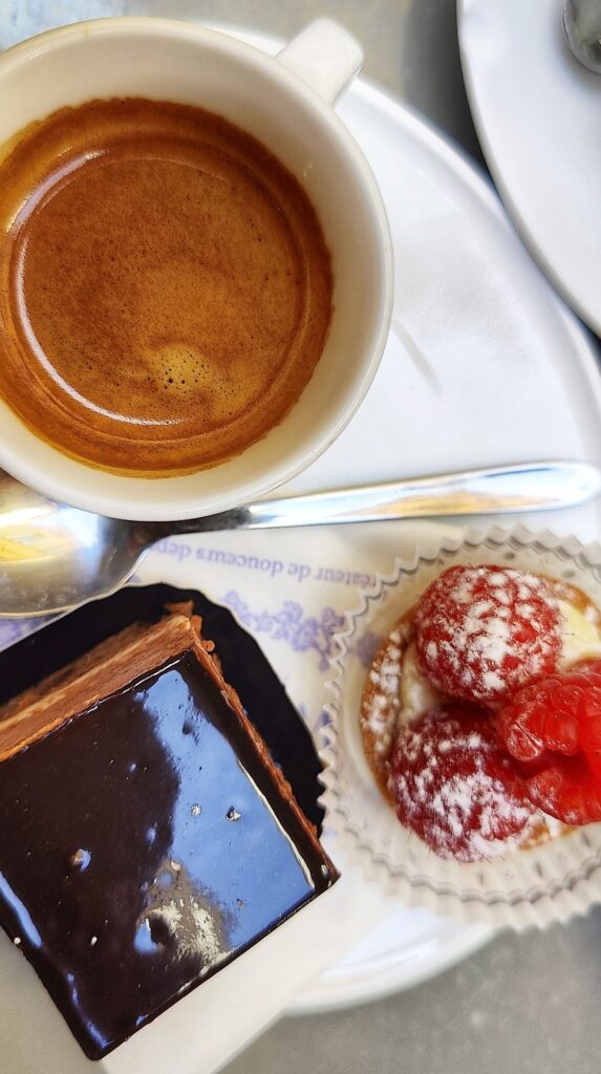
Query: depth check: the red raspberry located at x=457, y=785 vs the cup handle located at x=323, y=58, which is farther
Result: the red raspberry
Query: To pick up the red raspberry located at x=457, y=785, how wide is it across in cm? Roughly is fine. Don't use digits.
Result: two centimetres
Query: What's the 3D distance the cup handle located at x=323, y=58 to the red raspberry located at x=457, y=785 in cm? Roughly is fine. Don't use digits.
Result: ten centimetres
